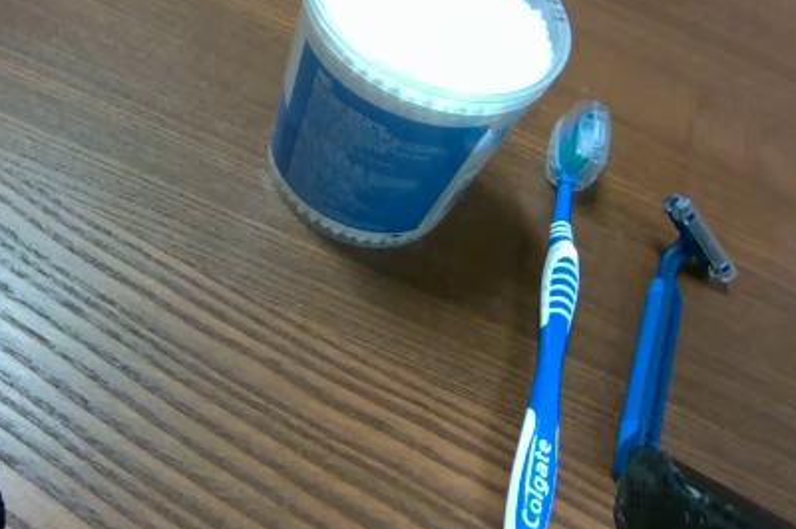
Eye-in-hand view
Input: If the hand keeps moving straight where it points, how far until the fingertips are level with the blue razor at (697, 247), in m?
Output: 0.16m
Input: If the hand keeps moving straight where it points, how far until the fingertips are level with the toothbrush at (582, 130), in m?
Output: 0.19m
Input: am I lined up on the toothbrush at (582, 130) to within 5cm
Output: no
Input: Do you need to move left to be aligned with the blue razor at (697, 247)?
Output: no
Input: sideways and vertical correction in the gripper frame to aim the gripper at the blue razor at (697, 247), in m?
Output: 0.15m right, then 0.04m down
